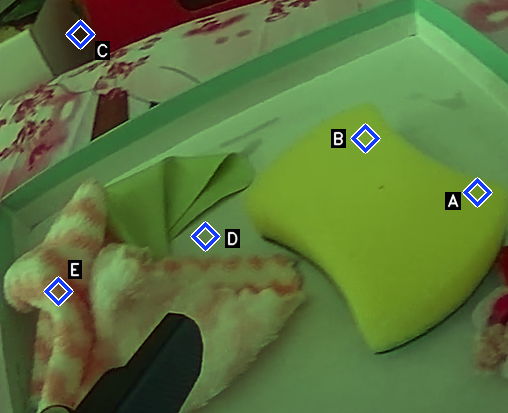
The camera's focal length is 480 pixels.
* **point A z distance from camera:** 16.1 cm
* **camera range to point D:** 23.7 cm
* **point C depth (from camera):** 48.6 cm
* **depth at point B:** 19.7 cm
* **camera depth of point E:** 18.0 cm
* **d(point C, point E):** 39.5 cm
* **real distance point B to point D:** 9.4 cm
